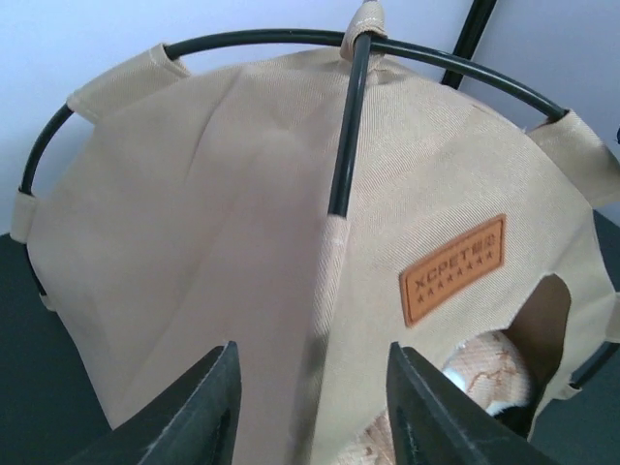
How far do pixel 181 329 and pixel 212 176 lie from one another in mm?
82

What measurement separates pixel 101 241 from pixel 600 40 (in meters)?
0.731

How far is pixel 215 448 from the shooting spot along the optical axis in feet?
0.258

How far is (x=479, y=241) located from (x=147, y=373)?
195mm

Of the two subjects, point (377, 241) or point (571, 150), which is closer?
point (377, 241)

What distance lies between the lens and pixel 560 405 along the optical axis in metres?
0.412

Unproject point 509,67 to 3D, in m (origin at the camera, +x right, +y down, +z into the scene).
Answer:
(0.368, -0.311, 0.697)

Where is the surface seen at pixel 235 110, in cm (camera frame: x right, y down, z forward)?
(-3.3, -5.6, 16.9)

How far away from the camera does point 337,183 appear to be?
115 mm

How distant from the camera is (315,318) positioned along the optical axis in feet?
0.389

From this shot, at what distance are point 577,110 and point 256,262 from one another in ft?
2.318

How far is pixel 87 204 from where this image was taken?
0.769ft

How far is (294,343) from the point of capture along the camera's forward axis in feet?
0.447

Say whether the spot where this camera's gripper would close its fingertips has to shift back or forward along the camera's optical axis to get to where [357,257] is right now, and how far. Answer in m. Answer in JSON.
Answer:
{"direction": "forward", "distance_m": 0.050}

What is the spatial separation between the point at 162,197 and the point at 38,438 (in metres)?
0.298

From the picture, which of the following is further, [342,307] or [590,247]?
[590,247]

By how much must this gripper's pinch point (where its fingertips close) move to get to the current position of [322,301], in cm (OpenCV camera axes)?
(0.3, -1.3, 2.1)

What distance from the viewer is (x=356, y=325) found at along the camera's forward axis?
14.5 cm

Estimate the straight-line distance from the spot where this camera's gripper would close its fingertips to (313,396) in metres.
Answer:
0.035

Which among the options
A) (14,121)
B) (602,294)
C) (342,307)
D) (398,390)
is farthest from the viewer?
(14,121)

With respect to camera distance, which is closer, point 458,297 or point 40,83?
point 458,297

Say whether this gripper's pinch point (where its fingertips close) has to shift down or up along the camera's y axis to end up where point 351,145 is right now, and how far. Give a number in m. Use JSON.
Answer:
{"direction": "up", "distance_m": 0.061}

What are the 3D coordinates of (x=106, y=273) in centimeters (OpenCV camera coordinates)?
(-12.6, 2.4, 23.3)

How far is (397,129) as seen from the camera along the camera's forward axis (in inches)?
6.07

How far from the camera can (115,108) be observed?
0.200m

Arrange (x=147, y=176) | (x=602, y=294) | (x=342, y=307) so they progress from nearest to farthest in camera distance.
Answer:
(x=342, y=307) < (x=147, y=176) < (x=602, y=294)

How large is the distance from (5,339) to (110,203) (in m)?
0.287
